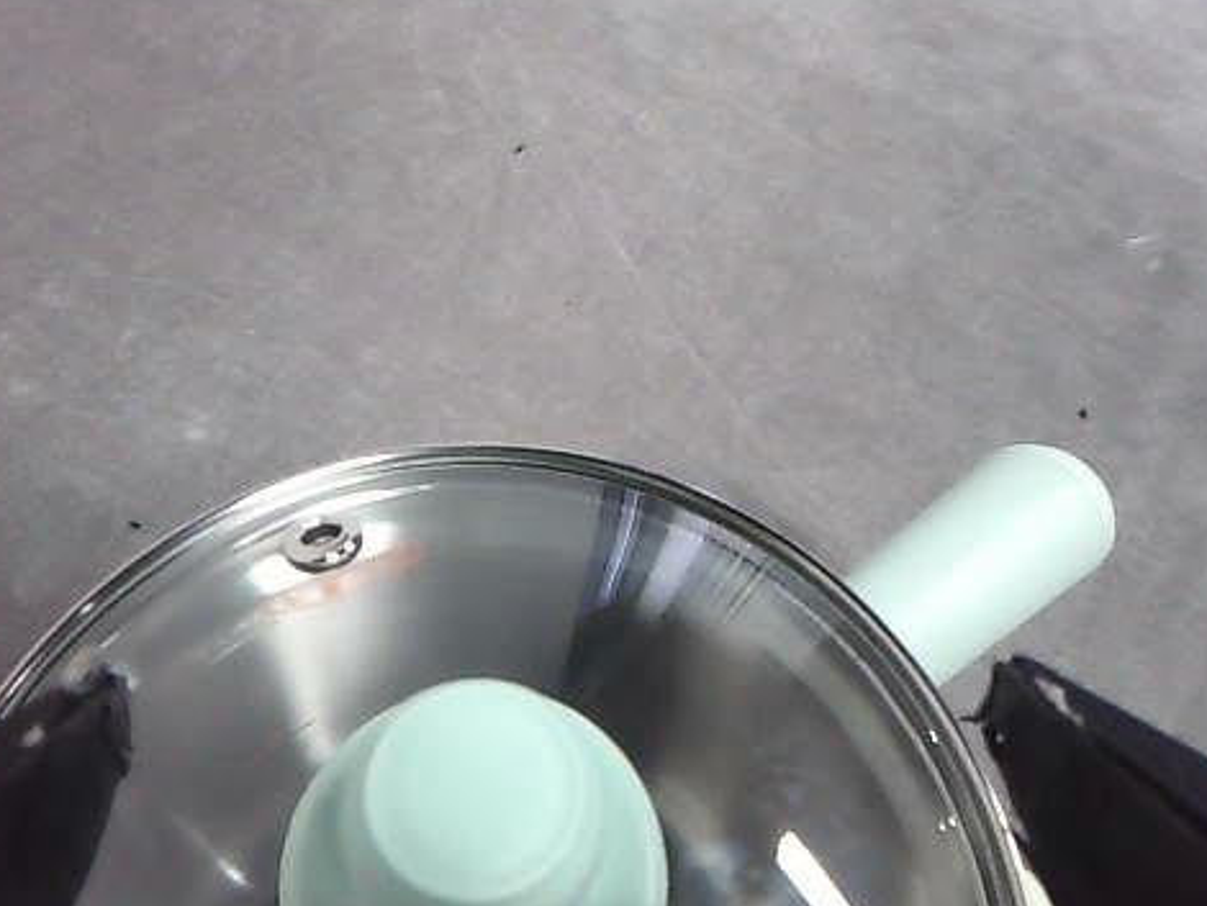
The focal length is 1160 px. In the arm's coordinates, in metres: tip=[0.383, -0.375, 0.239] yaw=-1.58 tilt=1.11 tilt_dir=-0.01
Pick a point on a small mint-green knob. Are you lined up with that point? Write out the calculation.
Small mint-green knob: at (476, 866)
Where the gripper would land if lowered straight down: (571, 778)
Offset right in the picture ≈ -0.011 m
Offset up in the picture ≈ -0.010 m
Picture right, in the arm's axes = (cos(yaw), sin(yaw)) = (cos(-1.58), sin(-1.58)) = (-0.009, -1.000)
Picture up, in the arm's axes = (-sin(yaw), cos(yaw)) = (1.000, -0.009)
Move = offset right × picture right + offset up × picture up = -0.011 × (-0.009, -1.000) + (-0.010) × (1.000, -0.009) = (-0.010, 0.011) m
New position = tip + move = (0.383, -0.375) + (-0.010, 0.011) = (0.373, -0.364) m
Distance to move = √((-0.010)² + 0.011²) = 0.015 m
Lined up (within 0.02 m)? 0.015 < 0.02, so yes
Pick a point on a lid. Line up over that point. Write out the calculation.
Lid: at (841, 881)
Where the gripper would land if lowered straight down: (571, 778)
Offset right in the picture ≈ 0.043 m
Offset up in the picture ≈ 0.011 m, ignoring height (the point only appears below the landing spot because of the viewpoint)
Picture right, in the arm's axes = (cos(yaw), sin(yaw)) = (cos(-1.58), sin(-1.58)) = (-0.009, -1.000)
Picture up, in the arm's axes = (-sin(yaw), cos(yaw)) = (1.000, -0.009)
Move = offset right × picture right + offset up × picture up = 0.043 × (-0.009, -1.000) + 0.011 × (1.000, -0.009) = (0.011, -0.043) m
New position = tip + move = (0.383, -0.375) + (0.011, -0.043) = (0.394, -0.418) m
Distance to move = √(0.011² + (-0.043)²) = 0.044 m
Already lined up (within 0.02 m)? 0.044 ≥ 0.02, so no
